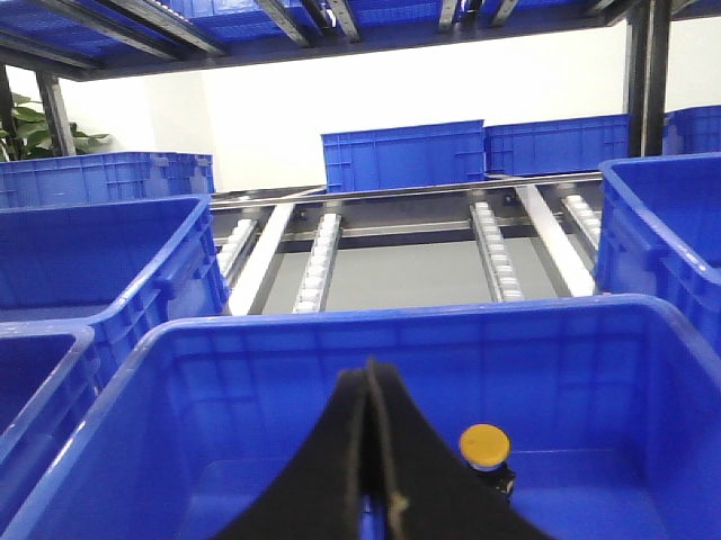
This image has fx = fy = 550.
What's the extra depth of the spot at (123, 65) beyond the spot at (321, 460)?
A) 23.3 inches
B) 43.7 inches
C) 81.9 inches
C
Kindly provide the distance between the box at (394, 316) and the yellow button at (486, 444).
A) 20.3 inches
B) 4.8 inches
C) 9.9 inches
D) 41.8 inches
B
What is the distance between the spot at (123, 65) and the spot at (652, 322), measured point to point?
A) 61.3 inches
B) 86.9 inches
B
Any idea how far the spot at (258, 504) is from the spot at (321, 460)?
0.5 inches
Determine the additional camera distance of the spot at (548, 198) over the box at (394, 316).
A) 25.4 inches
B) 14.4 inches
A
